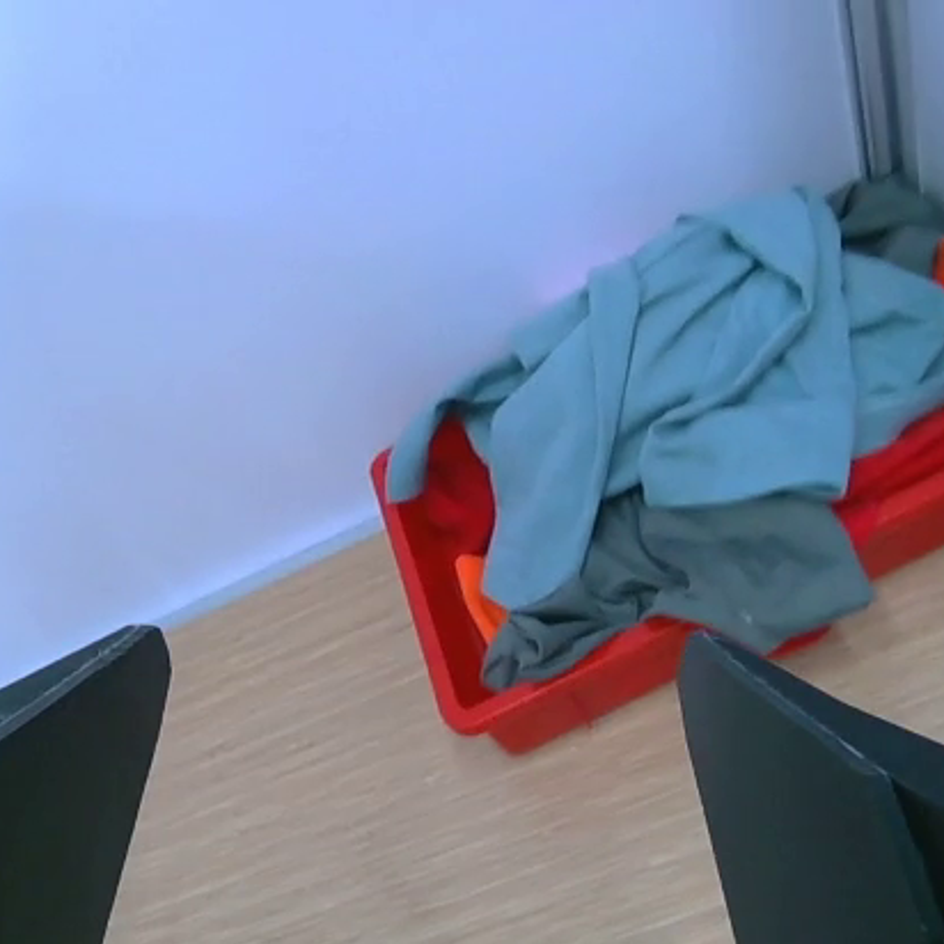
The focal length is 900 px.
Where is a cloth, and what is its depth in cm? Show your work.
Position in the image: (720, 367)
Edges: (487, 565), (875, 258)
Apparent size = √((875 - 487)² + (565 - 258)²) = 495 px
Actual size ≈ 31.3 cm
Depth = focal length · actual size / apparent size = 900 · 31.3 / 495 = 56.9 cm
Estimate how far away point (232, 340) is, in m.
0.70
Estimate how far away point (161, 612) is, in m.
0.88
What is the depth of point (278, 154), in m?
0.61
